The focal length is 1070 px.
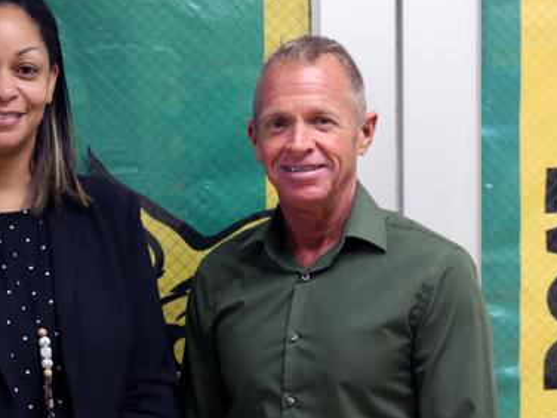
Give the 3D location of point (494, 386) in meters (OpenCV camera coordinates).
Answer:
(0.31, 0.26, 1.57)

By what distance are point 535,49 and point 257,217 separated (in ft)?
2.06

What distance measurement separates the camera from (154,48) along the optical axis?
2055 millimetres

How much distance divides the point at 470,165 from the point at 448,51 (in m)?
0.22

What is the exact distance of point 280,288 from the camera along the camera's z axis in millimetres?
1631

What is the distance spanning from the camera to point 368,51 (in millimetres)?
2067

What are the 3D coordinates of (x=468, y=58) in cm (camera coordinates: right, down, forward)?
(36, -29, 209)

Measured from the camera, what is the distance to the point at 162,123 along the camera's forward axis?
6.74ft

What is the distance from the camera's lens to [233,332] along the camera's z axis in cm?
165

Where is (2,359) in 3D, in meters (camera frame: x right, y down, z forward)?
(-0.40, 0.22, 1.50)

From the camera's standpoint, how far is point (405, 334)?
1.56 meters

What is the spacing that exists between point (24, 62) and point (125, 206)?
279 mm

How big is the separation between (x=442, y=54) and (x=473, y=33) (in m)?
0.07

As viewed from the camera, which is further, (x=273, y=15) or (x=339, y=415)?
(x=273, y=15)

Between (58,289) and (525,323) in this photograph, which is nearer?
(58,289)

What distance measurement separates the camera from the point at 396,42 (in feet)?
6.86

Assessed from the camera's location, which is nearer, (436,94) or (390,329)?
(390,329)

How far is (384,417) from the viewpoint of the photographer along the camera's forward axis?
1558 millimetres

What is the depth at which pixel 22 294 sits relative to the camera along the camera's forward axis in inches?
61.5

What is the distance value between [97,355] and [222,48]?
0.75 m

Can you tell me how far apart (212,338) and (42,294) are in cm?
29
